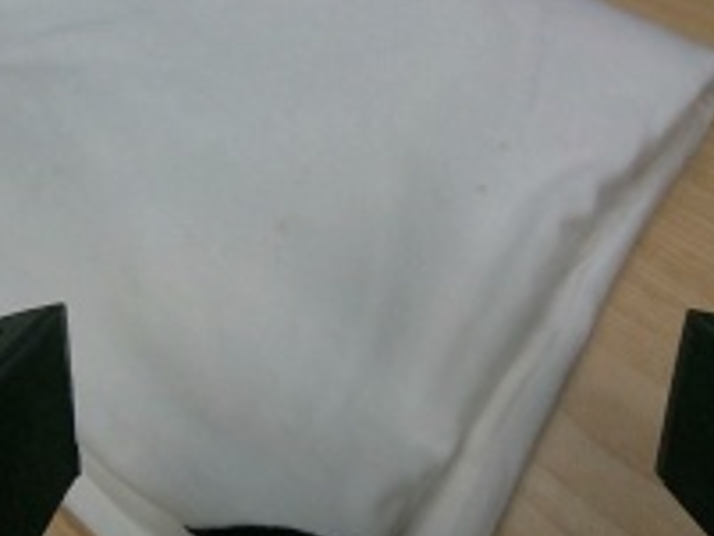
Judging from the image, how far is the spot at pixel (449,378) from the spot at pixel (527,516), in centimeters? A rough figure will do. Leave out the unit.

3

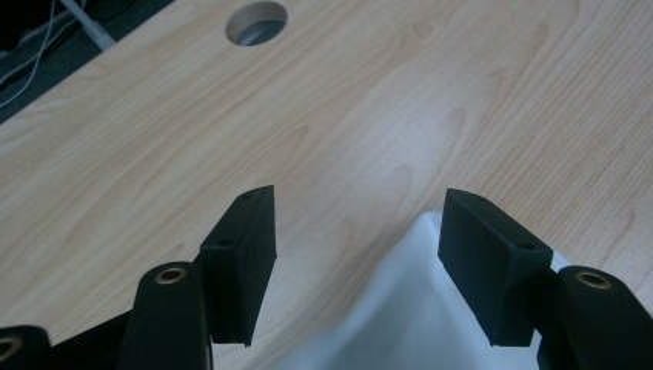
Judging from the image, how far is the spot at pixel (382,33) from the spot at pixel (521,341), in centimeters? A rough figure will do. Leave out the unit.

21

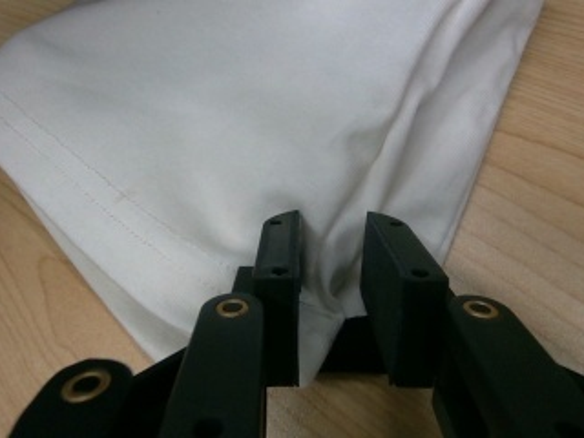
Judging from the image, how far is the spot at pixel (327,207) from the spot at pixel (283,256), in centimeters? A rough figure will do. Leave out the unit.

3

